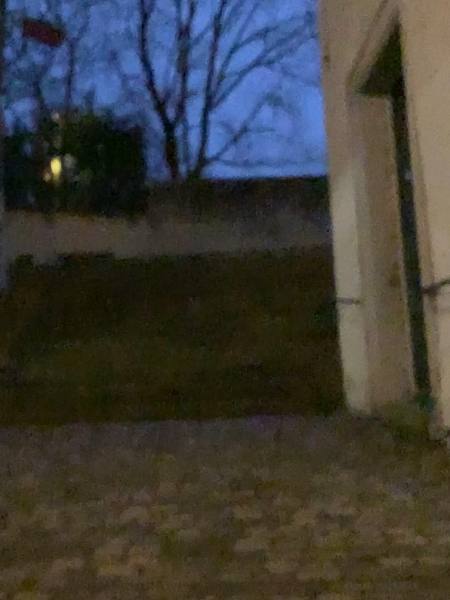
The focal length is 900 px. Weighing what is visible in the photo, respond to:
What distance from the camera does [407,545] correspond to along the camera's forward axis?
2268 millimetres

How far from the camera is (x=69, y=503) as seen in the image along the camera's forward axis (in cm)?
300

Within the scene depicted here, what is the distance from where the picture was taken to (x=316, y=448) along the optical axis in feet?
13.5

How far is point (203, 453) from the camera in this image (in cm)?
408

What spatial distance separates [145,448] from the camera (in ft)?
14.0

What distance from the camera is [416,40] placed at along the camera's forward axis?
456cm

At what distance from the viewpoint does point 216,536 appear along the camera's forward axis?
244 cm

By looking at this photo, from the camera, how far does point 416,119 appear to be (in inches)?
183
